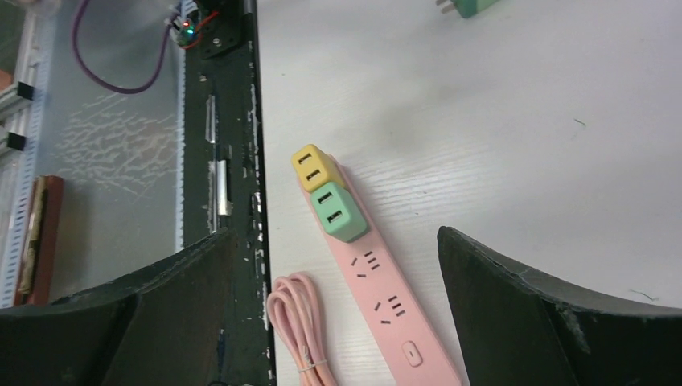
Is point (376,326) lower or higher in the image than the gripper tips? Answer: Lower
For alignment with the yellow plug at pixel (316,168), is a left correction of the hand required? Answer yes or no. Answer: Yes
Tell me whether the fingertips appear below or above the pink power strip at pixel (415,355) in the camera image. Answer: Above
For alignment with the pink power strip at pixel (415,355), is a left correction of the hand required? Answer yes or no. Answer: No
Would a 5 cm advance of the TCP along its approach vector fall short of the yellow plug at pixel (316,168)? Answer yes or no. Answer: Yes
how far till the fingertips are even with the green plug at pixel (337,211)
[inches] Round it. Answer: Approx. 3 in
